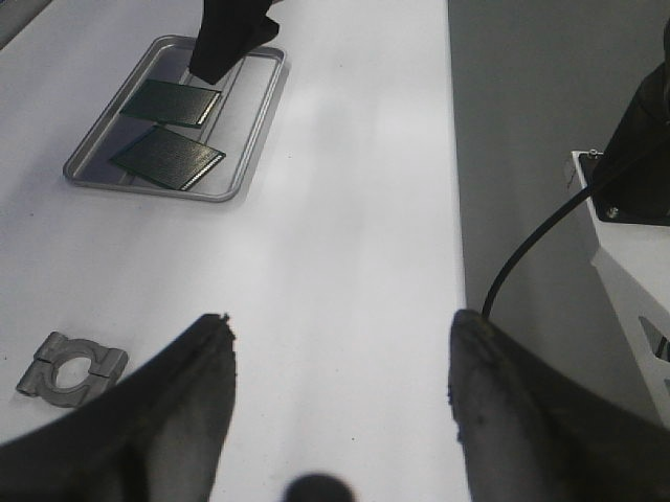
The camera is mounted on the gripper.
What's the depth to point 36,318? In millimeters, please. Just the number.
342
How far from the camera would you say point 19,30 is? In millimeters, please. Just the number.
581
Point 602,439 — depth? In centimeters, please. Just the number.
6.8
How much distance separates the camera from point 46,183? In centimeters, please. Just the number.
42.5
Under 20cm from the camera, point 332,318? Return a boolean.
False
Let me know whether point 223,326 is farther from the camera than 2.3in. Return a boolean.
True
